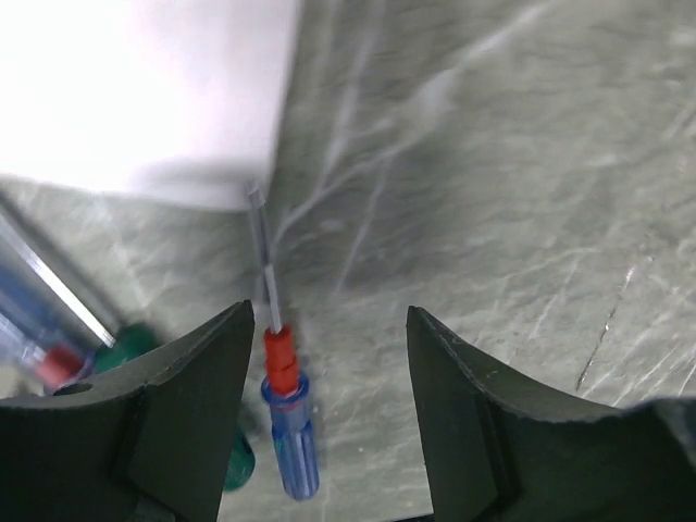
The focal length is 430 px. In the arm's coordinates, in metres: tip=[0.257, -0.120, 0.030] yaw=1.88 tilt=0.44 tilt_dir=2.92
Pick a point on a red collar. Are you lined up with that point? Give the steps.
Red collar: pixel (282, 362)
Going straight down, the gripper lands at: (319, 282)
Error right in the image ≈ -0.017 m
Error up in the image ≈ -0.030 m
Image right, in the arm's axes = (cos(yaw), sin(yaw)) = (cos(1.88), sin(1.88)) = (-0.304, 0.953)
Image up, in the arm's axes = (-sin(yaw), cos(yaw)) = (-0.953, -0.304)
Move = error right · image right + error up · image up = -0.017 · (-0.304, 0.953) + (-0.030) · (-0.953, -0.304) = (0.034, -0.007) m
Target = tip + move = (0.257, -0.120) + (0.034, -0.007) = (0.291, -0.127) m
Distance to move = √(0.034² + (-0.007)²) = 0.035 m
Lined up (within 0.02 m)? 0.035 ≥ 0.02, so no
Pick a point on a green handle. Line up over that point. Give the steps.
Green handle: pixel (128, 343)
Going straight down, the gripper lands at: (319, 282)
Error right in the image ≈ -0.071 m
Error up in the image ≈ -0.013 m
Image right, in the arm's axes = (cos(yaw), sin(yaw)) = (cos(1.88), sin(1.88)) = (-0.304, 0.953)
Image up, in the arm's axes = (-sin(yaw), cos(yaw)) = (-0.953, -0.304)
Move = error right · image right + error up · image up = -0.071 · (-0.304, 0.953) + (-0.013) · (-0.953, -0.304) = (0.034, -0.064) m
Target = tip + move = (0.257, -0.120) + (0.034, -0.064) = (0.291, -0.184) m
Distance to move = √(0.034² + (-0.064)²) = 0.072 m
Lined up to begin with (within 0.02 m)? 0.072 ≥ 0.02, so no
